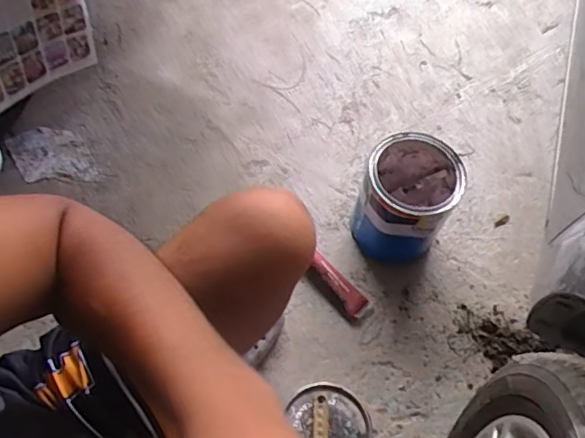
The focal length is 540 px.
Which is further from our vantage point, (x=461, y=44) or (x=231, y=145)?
(x=461, y=44)

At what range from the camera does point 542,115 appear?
49.87 inches

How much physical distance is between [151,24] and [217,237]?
3.297ft

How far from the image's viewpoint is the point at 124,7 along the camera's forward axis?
1272mm

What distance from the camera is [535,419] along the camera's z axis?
1.917ft

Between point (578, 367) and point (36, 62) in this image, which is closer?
point (578, 367)

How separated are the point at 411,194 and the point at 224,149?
405mm

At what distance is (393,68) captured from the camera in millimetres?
1312

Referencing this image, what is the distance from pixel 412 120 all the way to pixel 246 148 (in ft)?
1.245

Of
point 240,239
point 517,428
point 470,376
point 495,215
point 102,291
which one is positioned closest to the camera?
point 102,291

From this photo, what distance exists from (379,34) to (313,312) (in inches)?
30.30

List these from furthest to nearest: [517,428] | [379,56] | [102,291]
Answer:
[379,56] > [517,428] > [102,291]

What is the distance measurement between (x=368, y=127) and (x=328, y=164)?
14.0 cm

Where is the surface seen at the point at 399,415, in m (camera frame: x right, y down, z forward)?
(0.182, 0.335, 0.926)

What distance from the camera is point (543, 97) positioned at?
4.238 ft

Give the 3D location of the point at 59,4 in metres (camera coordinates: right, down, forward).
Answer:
(-0.430, -0.396, 1.001)

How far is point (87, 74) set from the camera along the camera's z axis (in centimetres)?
119.9

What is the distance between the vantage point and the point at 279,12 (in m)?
1.358

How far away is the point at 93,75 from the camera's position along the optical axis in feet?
3.951

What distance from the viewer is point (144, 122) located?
1183mm

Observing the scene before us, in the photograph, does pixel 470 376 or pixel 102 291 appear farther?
pixel 470 376

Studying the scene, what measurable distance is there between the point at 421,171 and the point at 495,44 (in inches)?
22.64

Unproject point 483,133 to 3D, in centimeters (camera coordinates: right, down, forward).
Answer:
(43.6, -19.6, 123.8)
